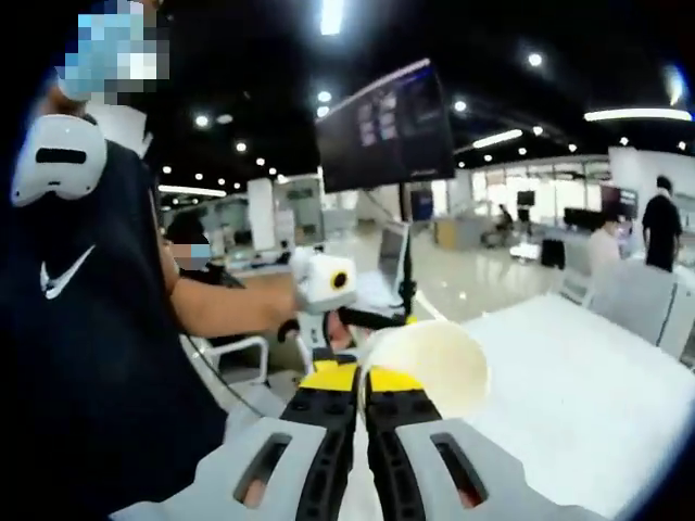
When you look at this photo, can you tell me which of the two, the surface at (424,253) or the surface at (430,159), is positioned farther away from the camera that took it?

surface at (424,253)

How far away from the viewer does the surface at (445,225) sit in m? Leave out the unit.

5.32

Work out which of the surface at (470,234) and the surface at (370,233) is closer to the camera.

surface at (470,234)

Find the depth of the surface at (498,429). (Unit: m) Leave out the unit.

0.33

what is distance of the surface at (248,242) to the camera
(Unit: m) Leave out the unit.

5.94

